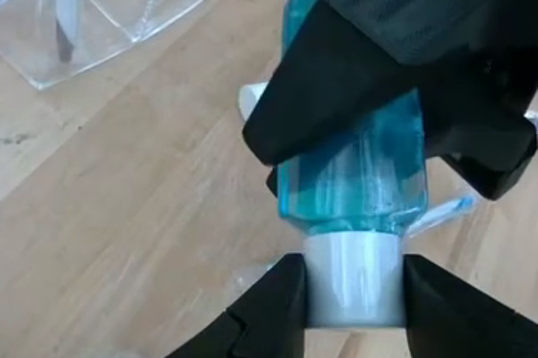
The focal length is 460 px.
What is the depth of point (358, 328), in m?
0.10
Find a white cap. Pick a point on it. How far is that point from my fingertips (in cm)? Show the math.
Where the fingertips would meet: pixel (353, 270), depth ≈ 11.0 cm
White cap: pixel (356, 298), depth ≈ 9.4 cm
Forward = object depth − fingertip depth = 9.4 − 11.0 = -1.6 cm
Right of the fingertips ≈ -0.1 cm
Down from the fingertips ≈ 0.3 cm
Total distance = √(forward² + right² + down²) = √((-1.6)² + (-0.1)² + 0.3²) = 1.6 cm
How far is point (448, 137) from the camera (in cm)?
13.6
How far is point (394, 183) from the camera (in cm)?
10.2
